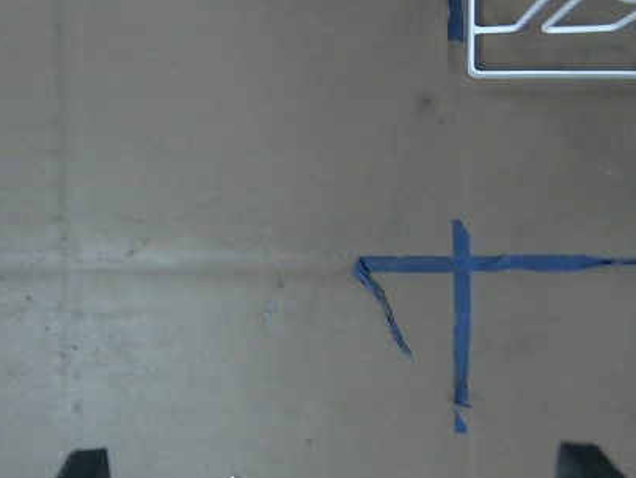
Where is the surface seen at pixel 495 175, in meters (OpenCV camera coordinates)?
(0.108, -0.039, 0.450)

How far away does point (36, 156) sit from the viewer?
0.487m

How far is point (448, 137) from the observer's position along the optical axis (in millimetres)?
454

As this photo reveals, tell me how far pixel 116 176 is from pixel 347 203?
155mm

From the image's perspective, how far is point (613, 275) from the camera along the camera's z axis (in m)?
0.442

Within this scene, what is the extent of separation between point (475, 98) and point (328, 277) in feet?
0.469

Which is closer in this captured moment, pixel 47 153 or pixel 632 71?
pixel 632 71

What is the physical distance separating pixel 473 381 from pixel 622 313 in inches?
3.73

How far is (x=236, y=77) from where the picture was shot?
471 mm

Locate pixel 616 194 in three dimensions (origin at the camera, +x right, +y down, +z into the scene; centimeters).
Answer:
(17.6, -2.7, 44.2)

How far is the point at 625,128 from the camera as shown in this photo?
0.441 meters

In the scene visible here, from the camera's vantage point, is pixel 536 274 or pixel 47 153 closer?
pixel 536 274

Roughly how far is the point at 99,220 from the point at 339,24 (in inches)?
8.03

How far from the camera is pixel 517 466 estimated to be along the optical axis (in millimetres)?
446

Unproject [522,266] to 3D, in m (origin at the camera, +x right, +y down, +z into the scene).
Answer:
(0.122, 0.016, 0.448)

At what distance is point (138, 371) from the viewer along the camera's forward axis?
0.475m

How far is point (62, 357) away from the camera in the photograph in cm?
48.2

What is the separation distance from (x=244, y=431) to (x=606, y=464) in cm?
35.2

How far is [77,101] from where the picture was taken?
48.4 cm

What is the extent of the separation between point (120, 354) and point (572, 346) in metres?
0.281

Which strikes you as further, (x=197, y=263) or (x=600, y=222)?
(x=197, y=263)
